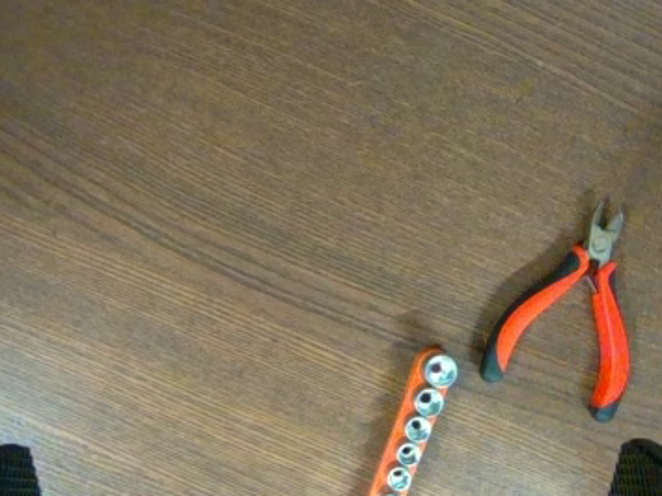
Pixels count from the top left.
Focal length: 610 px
How far is the point at (138,75) from where the picture was taken in inches? Roughly 12.5 inches.
How far is the point at (181,493) from where the picture was taken in inches? Roughly 12.1 inches.
How far is the point at (131,275) from where the picture was taken in inches? Roughly 12.3 inches.
How far is the point at (23,124) from where the picture was taken in inches? Roughly 12.4 inches.
How far is the point at (347,454) from where the picture was taken in inches? Roughly 12.2 inches.
How far is the point at (96,398) from where the picture was taken in inches? Roughly 12.2 inches.
